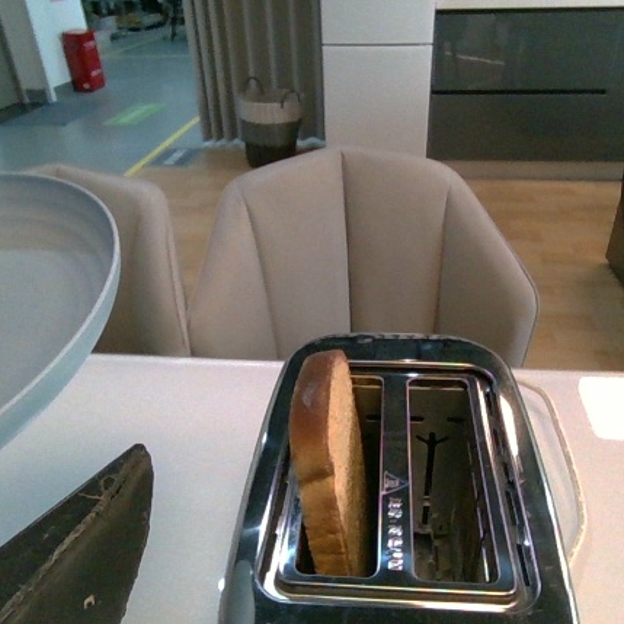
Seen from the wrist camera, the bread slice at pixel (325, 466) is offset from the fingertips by 1.6 centimeters to the left.
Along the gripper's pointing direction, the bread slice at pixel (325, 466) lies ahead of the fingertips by 12.6 centimeters.
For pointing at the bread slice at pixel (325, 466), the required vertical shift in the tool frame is down.
